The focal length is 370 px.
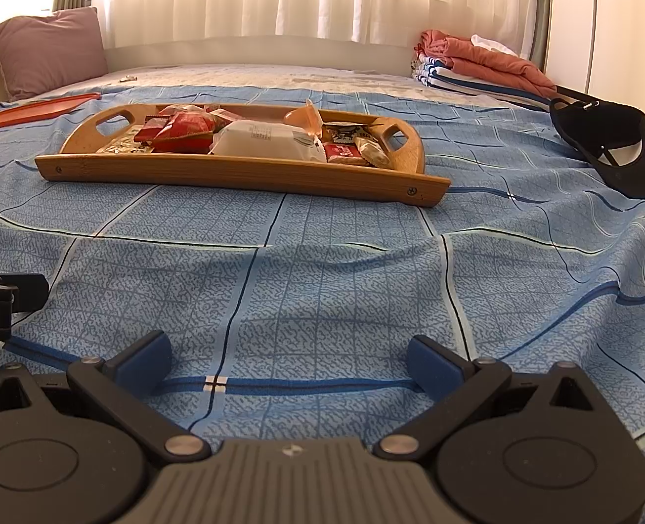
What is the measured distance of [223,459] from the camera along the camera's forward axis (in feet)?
0.173

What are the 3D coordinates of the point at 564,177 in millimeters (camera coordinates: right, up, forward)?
(312, 104, 390)

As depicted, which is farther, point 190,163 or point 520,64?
point 520,64

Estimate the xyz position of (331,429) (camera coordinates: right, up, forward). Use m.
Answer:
(0.004, -0.055, 0.113)

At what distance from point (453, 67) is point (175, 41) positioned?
1.254m

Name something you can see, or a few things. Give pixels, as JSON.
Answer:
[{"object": "black cap", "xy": [614, 152]}]

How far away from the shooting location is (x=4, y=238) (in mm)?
180

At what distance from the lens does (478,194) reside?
314 mm

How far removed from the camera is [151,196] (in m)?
0.259

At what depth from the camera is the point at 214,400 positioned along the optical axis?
0.397ft

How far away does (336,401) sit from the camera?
0.123 m

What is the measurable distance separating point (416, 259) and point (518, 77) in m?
1.377

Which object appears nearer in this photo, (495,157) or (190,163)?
(190,163)

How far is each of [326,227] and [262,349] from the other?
11.2cm

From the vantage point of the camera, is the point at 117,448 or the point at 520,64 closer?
the point at 117,448

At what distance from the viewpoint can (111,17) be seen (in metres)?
1.311

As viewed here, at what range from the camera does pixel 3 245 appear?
6.87 inches

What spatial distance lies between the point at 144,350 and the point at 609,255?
0.955 feet
